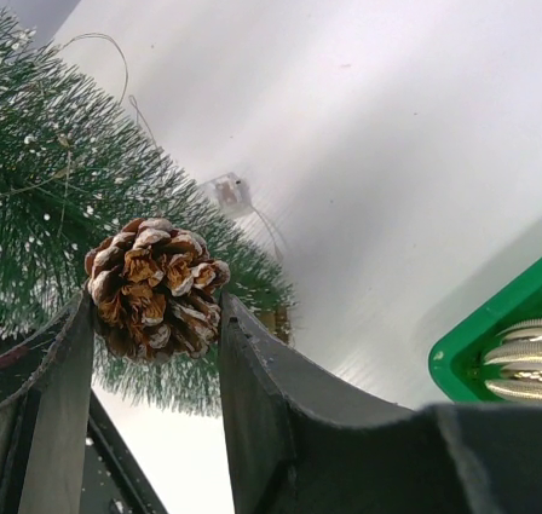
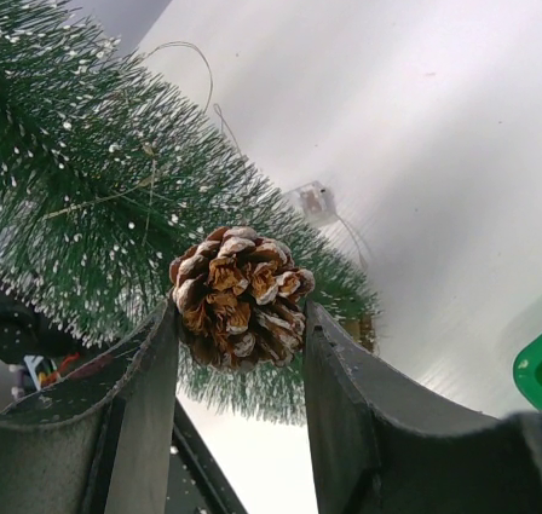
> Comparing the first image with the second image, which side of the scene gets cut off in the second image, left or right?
right
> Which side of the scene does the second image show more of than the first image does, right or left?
left
